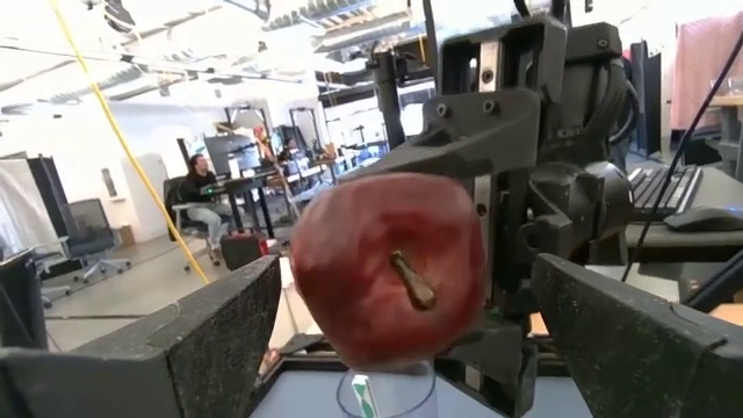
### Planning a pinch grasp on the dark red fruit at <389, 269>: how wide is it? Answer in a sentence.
Side to side, the width of the dark red fruit at <389, 269> is about 52 mm.

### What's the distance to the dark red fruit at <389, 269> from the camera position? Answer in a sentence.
The range from the camera to the dark red fruit at <389, 269> is 100 mm.

